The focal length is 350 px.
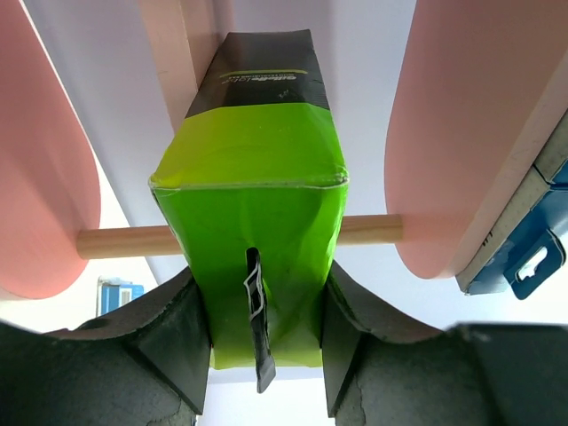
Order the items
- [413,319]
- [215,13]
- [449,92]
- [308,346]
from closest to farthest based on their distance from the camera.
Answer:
[413,319], [308,346], [215,13], [449,92]

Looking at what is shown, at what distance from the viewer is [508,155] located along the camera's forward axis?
18.1 cm

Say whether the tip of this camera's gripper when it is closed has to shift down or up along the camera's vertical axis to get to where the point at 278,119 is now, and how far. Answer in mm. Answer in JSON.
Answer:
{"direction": "up", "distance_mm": 47}

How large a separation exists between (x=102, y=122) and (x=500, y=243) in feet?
1.426

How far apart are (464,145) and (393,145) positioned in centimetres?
13.7

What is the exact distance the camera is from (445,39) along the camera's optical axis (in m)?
0.239

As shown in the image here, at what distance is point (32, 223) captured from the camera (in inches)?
11.04

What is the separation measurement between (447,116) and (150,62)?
12.44 inches

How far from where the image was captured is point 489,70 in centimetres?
19.3

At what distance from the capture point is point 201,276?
0.102 metres

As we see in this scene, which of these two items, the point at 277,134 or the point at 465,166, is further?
the point at 465,166

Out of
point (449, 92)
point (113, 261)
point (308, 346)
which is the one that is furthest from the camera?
point (113, 261)

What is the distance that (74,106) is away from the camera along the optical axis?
408 mm

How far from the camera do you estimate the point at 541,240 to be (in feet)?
0.669

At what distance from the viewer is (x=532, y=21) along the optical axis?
15.9 centimetres

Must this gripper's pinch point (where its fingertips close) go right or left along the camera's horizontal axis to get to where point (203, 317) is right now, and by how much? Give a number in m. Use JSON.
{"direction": "left", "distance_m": 0.020}

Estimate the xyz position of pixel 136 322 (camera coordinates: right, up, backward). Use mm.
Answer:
(-32, -23, -75)

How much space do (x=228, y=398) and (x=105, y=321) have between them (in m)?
1.007

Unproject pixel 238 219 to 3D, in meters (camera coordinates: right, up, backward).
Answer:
(-0.011, -0.001, -0.089)

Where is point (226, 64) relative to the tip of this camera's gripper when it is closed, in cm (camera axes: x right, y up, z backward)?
(-1.9, 8.4, -0.3)

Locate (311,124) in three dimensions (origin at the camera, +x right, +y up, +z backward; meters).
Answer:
(0.009, 0.027, -0.103)

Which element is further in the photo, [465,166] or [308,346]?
[465,166]

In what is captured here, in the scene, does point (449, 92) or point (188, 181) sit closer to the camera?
point (188, 181)

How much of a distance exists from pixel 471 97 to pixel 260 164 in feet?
0.602

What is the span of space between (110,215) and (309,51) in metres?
0.405

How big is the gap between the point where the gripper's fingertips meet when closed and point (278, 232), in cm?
5.9

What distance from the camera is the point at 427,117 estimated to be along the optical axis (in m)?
0.276
